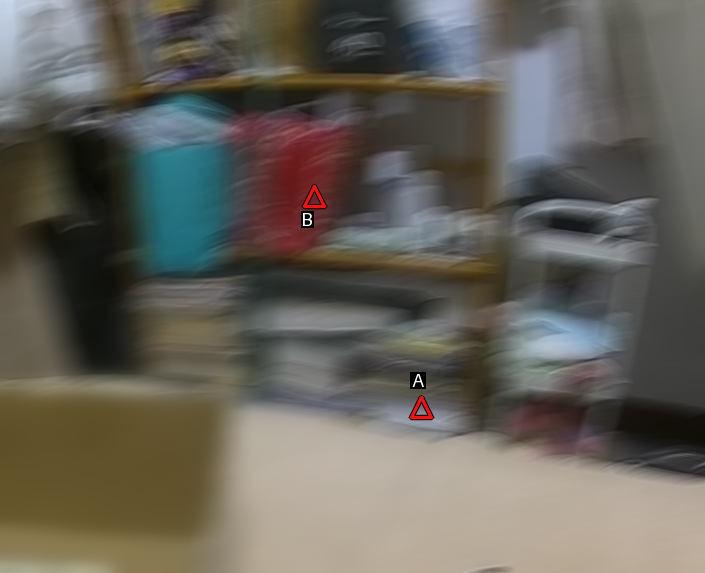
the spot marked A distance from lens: 120.3 centimetres
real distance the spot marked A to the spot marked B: 46.5 centimetres
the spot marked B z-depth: 109.0 centimetres
